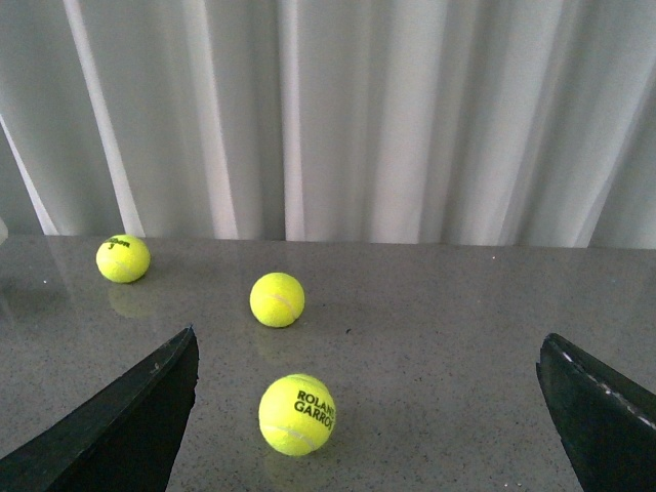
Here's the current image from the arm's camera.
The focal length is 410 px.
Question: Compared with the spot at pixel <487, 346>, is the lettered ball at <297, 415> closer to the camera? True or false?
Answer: True

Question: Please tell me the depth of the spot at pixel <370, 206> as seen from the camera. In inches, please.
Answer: 28

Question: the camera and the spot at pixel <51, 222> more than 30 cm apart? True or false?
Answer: True

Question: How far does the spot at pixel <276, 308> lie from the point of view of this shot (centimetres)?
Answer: 49

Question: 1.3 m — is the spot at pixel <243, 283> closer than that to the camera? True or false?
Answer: True

